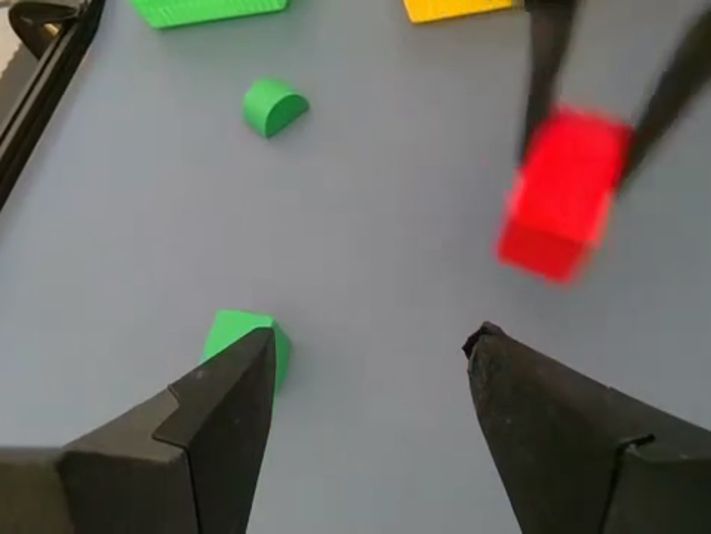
Would the green half-round block at pixel 274,104 need a longer hook than the red block at pixel 562,195 to pull it in to the camera?

yes

If you subtract the horizontal image position of the red block at pixel 562,195 from that of the green half-round block at pixel 274,104, measured from the left edge, is the result positive?

no

To stretch a string straight from the camera to one object, which needs the shorter string, the red block at pixel 562,195 or the green half-round block at pixel 274,104?

the red block

Scanning the picture right to left like Arabic text, which would you reach first, the red block at pixel 562,195 or the green half-round block at pixel 274,104?

the red block

